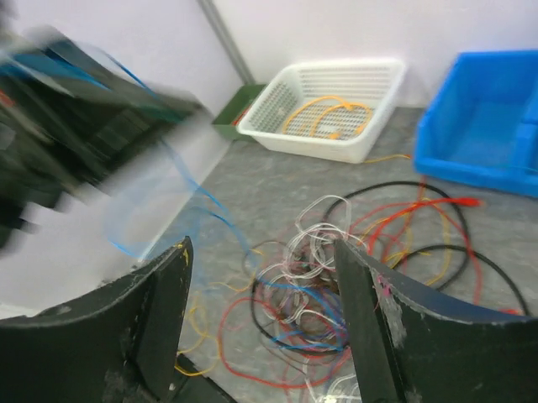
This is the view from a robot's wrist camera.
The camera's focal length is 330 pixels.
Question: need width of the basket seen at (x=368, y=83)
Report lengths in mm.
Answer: In reality, the basket seen at (x=368, y=83) is 333 millimeters wide.

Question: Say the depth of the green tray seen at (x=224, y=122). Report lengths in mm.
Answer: Seen from the camera, the green tray seen at (x=224, y=122) lies at a depth of 1023 millimeters.

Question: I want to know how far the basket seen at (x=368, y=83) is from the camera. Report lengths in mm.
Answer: The z-distance from the camera to the basket seen at (x=368, y=83) is 779 millimeters.

